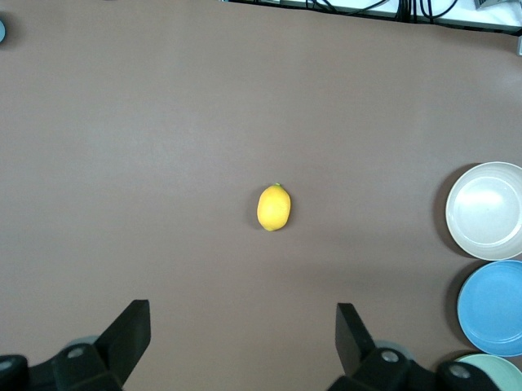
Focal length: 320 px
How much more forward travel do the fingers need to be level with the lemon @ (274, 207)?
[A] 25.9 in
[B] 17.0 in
[B]
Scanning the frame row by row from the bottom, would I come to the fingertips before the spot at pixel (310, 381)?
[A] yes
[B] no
[B]
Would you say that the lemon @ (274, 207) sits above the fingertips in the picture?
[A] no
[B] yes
[B]
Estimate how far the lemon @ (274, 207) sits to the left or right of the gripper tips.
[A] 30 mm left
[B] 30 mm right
[B]
